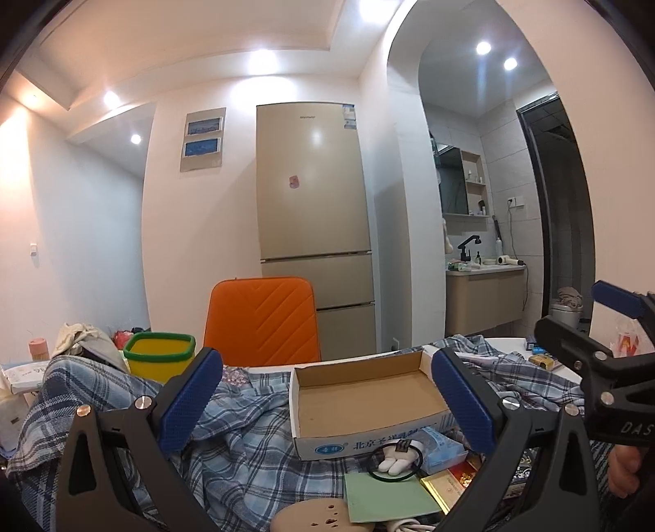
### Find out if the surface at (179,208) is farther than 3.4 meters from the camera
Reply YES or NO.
NO

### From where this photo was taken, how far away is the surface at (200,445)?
0.21 meters

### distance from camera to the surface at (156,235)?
1.46 meters

